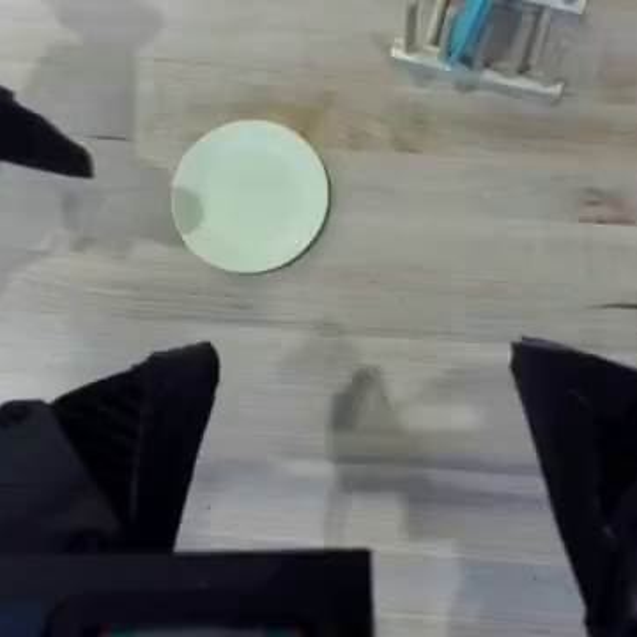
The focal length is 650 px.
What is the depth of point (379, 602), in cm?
43.3
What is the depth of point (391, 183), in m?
0.473
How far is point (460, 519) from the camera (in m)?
0.438
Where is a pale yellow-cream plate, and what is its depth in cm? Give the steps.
Location: (252, 177)
Opposite edges: (172, 197), (328, 197)
Span in the image = 328 − 172 = 156 px
Physical span ≈ 11.6 cm
Distance from the camera = focal length × physical span / span in the image = 650 × 11.6 / 156 = 48.3 cm
